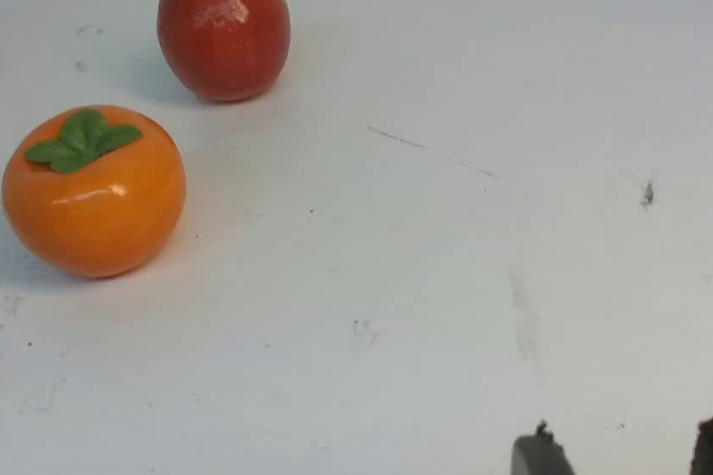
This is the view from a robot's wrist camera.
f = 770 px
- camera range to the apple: 44.9 cm.
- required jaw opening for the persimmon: 8.2 cm.
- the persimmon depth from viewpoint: 33.5 cm.
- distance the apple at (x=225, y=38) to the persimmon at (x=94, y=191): 16.1 cm.
